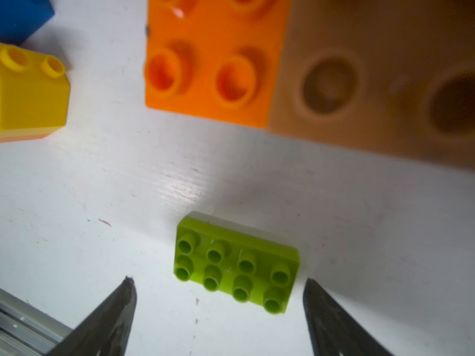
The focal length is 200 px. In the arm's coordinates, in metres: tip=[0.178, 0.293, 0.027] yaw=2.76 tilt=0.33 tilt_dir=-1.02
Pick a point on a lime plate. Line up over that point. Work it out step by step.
Lime plate: at (237, 271)
Where the gripper would land: (220, 279)
Gap right in the picture ≈ 0.008 m
Gap up in the picture ≈ 0.004 m
Picture right, in the arm's axes = (cos(yaw), sin(yaw)) = (cos(2.76), sin(2.76)) = (-0.928, 0.372)
Picture up, in the arm's axes = (-sin(yaw), cos(yaw)) = (-0.372, -0.928)
Move = gap right × picture right + gap up × picture up = 0.008 × (-0.928, 0.372) + 0.004 × (-0.372, -0.928) = (-0.009, -0.001) m
Goal = tip + move = (0.178, 0.293) + (-0.009, -0.001) = (0.169, 0.292) m
Length of the move = √((-0.009)² + (-0.001)²) = 0.009 m
Lined up before moving (within 0.02 m)? 0.009 < 0.02, so yes
